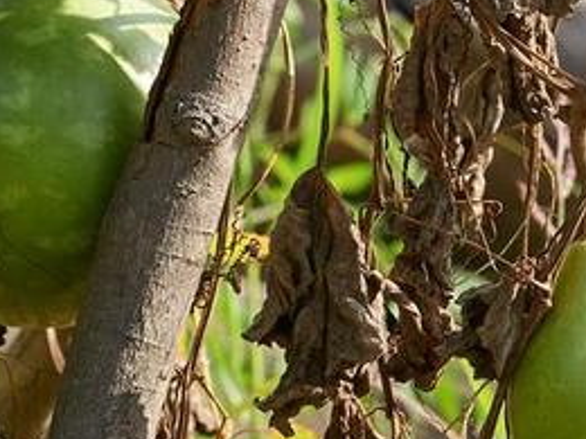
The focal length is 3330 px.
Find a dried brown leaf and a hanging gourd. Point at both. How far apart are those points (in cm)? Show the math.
Dried brown leaf: at (316, 300), depth ≈ 170.5 cm
Hanging gourd: at (12, 104), depth ≈ 169.5 cm
Difference in the image plane ≈ 18.5 cm
Depth difference = 170.5 - 169.5 = 1.0 cm
Total distance = √(difference in the image plane² + depth difference²) = √(18.5² + 1.0²) = 18.5 cm
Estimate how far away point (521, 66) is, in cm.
172.1
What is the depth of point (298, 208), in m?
1.722
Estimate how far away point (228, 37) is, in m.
1.676
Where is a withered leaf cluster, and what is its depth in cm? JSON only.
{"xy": [474, 115], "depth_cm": 173.5}
